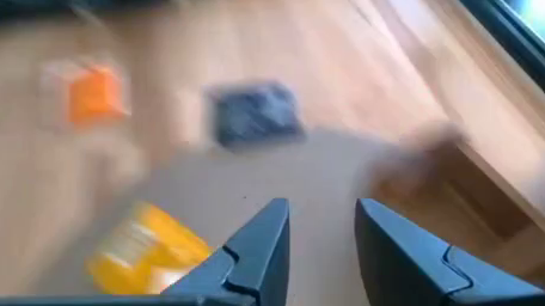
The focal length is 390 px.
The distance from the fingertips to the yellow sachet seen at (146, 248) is 20.6 cm.
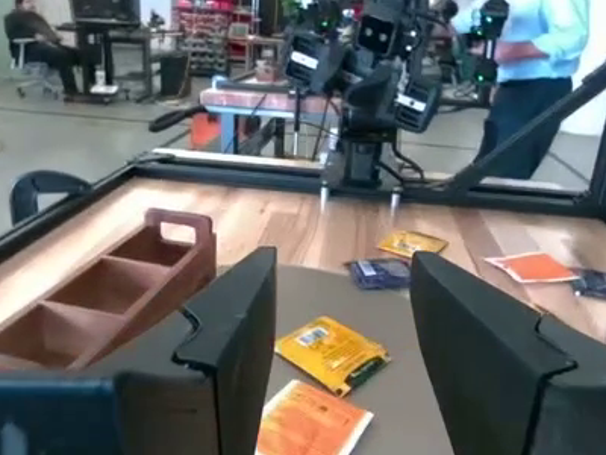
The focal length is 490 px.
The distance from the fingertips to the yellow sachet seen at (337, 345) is 32.1 cm.
